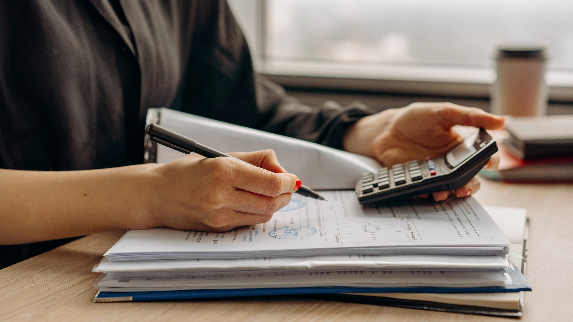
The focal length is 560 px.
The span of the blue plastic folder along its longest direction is 30 centimetres.
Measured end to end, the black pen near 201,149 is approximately 15 centimetres.
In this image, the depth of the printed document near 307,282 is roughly 38 centimetres.
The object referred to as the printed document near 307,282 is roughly 29 centimetres long.
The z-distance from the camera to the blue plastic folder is 38 centimetres.
